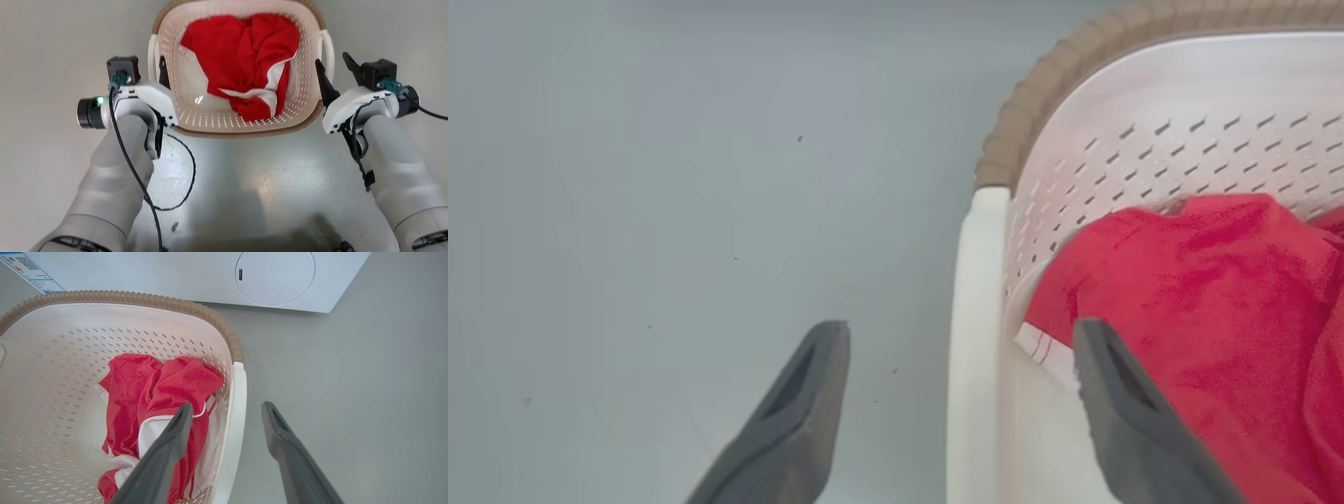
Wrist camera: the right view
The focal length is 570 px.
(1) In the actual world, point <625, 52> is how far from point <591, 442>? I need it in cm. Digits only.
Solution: 19.6
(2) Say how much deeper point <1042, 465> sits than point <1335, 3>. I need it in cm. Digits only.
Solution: 8.8
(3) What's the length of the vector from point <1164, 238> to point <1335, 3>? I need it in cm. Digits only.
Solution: 10.8
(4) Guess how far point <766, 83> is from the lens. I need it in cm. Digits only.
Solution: 29.6
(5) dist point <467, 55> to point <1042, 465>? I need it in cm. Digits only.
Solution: 36.0
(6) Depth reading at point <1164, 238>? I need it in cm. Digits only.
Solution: 22.1
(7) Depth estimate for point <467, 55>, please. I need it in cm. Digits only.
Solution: 32.0
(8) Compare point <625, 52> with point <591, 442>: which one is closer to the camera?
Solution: point <591, 442>
